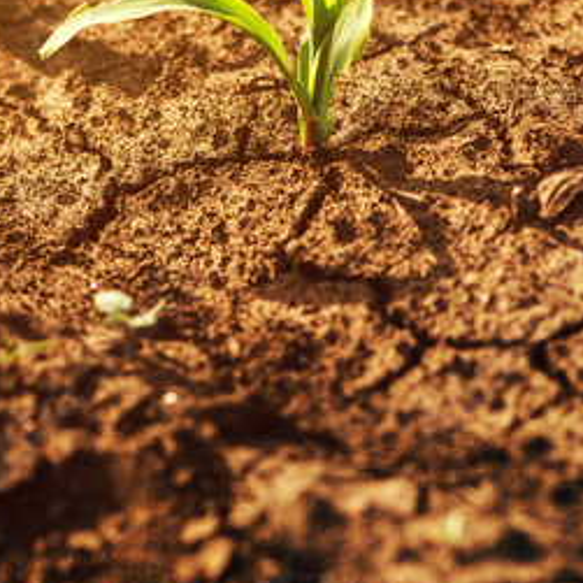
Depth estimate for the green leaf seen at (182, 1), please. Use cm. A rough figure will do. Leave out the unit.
30
